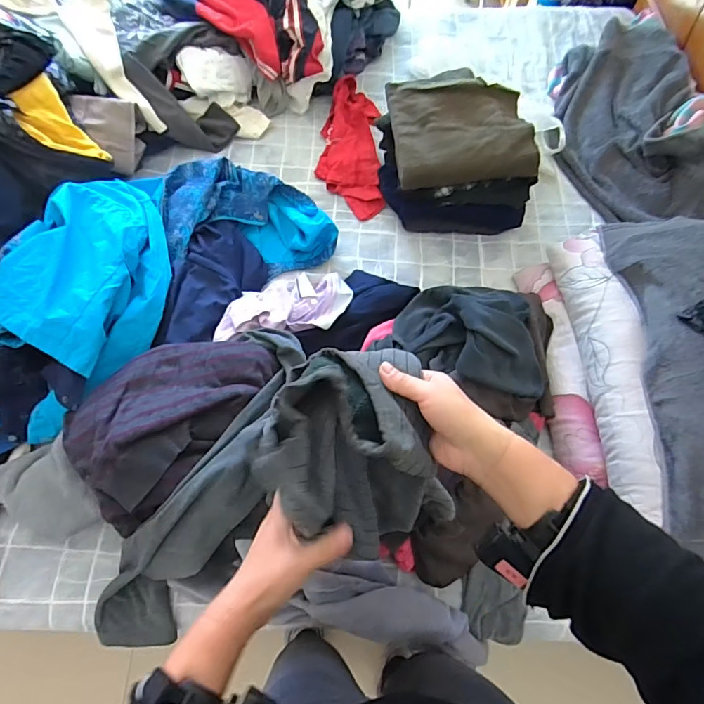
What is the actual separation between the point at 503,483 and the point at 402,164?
2.578 ft

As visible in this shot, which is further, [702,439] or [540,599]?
[702,439]

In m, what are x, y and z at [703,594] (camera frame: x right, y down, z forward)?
(0.210, 0.145, 0.274)

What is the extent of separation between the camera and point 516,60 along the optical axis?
133.5 centimetres

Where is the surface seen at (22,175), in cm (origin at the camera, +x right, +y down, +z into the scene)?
(-59.4, -31.9, 82.4)

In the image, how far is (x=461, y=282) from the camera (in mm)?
1041

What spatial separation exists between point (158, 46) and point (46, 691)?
1525 millimetres

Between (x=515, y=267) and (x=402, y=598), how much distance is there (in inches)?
29.49

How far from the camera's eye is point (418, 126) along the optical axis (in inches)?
37.79

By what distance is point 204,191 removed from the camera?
3.099 ft

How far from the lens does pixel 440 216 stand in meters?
1.08

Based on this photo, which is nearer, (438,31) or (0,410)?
(0,410)

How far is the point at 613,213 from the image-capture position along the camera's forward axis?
1.15m

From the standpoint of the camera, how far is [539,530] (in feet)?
1.07

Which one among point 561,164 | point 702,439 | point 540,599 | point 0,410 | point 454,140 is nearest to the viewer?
point 540,599

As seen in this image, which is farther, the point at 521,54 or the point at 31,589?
the point at 521,54

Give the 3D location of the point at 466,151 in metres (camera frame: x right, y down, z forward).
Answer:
(0.230, -0.404, 0.921)

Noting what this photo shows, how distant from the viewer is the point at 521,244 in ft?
3.66

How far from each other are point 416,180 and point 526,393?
481 mm

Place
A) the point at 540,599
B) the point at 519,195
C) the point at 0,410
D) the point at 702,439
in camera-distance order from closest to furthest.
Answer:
the point at 540,599
the point at 702,439
the point at 0,410
the point at 519,195

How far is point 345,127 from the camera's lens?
115.9cm

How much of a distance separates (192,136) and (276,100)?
239 millimetres

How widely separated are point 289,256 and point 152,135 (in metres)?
0.42
